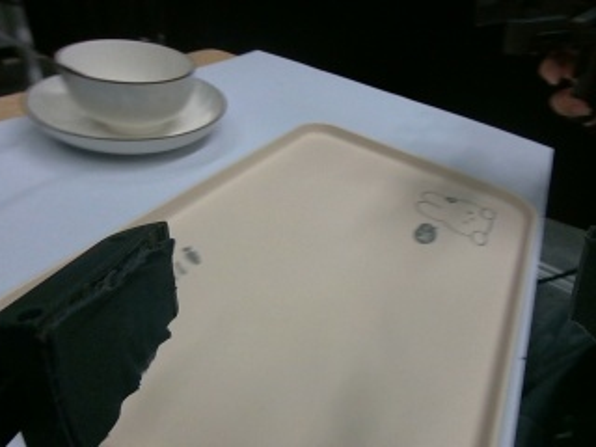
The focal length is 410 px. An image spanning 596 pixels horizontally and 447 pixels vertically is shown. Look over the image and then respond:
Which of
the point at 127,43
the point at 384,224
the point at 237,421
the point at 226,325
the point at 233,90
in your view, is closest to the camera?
the point at 237,421

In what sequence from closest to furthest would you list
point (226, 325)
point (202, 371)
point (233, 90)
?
point (202, 371), point (226, 325), point (233, 90)

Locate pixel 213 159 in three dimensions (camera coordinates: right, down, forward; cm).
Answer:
(-8.2, -6.3, 40.8)

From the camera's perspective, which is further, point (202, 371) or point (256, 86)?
point (256, 86)

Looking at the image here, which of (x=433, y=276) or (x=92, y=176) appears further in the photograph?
(x=92, y=176)

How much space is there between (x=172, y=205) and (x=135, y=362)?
0.259 m

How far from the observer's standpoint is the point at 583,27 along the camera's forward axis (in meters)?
0.271

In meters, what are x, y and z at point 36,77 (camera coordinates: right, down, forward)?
(-1.032, -0.581, 1.696)

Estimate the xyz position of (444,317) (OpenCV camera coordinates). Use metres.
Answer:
(0.101, 0.065, 0.272)

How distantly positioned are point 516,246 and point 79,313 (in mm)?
362

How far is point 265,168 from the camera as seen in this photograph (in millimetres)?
401

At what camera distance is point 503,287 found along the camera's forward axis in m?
0.301

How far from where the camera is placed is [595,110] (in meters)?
0.343

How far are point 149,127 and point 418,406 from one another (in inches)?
13.05

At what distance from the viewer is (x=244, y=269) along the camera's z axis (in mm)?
290

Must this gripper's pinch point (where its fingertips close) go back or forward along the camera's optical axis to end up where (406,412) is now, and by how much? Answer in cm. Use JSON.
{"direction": "forward", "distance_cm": 10.3}

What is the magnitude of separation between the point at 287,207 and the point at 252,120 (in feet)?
0.597

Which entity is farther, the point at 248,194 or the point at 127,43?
the point at 127,43

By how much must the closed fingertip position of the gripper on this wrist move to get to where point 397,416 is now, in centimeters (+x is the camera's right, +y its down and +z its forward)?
(3.4, 9.6, 10.1)

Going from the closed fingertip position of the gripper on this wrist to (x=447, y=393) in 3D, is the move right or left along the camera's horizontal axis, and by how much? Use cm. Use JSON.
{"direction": "right", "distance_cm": 6.7}

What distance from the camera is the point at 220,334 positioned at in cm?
24.5

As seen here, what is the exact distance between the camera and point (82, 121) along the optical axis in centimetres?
41.1

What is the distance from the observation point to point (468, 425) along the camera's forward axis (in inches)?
8.34

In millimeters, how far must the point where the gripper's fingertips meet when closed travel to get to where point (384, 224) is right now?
244

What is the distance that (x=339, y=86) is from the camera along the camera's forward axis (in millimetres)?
624

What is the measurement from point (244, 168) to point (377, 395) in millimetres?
243

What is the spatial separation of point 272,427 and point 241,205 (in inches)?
7.44
